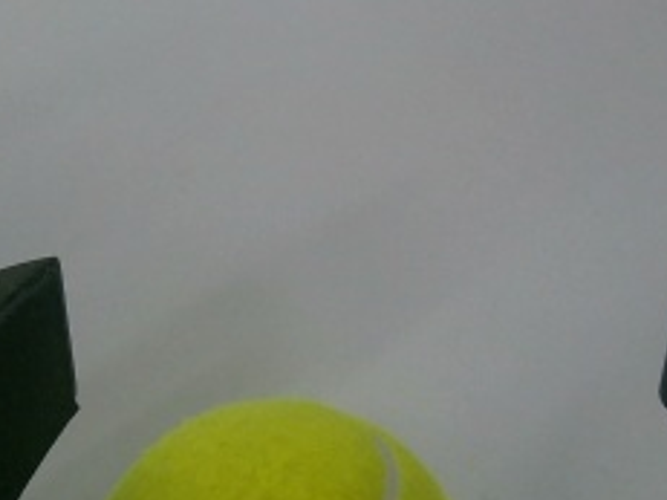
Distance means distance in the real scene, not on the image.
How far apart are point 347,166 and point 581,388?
9.4 cm

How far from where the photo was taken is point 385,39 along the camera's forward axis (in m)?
0.226

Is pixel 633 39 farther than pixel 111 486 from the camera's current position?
Yes

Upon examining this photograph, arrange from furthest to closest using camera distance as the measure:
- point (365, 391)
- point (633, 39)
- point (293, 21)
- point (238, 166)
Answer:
point (633, 39), point (293, 21), point (238, 166), point (365, 391)

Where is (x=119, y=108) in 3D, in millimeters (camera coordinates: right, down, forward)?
(-64, -42, 185)

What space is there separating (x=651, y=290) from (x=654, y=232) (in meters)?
0.023

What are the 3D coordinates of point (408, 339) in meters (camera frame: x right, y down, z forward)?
(0.020, 0.025, 0.173)

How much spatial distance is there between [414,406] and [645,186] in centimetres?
12.3

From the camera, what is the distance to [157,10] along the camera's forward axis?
20.6 cm

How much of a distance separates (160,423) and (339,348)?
50mm

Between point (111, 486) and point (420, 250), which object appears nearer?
point (111, 486)

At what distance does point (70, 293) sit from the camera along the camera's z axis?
155 mm

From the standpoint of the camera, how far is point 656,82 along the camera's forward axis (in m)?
0.252

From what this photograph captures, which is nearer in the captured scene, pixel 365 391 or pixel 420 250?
pixel 365 391

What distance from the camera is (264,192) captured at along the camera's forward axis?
0.602 feet

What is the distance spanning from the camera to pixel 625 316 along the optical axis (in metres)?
0.196

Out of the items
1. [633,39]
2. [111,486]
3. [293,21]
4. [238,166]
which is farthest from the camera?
[633,39]

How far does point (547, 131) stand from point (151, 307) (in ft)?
0.488

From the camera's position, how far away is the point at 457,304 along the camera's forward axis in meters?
0.182

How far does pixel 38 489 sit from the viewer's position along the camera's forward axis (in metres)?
0.132

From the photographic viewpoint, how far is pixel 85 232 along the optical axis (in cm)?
16.4

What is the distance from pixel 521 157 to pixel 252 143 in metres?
0.091

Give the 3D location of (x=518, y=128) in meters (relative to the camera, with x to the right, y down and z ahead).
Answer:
(0.063, -0.042, 0.221)
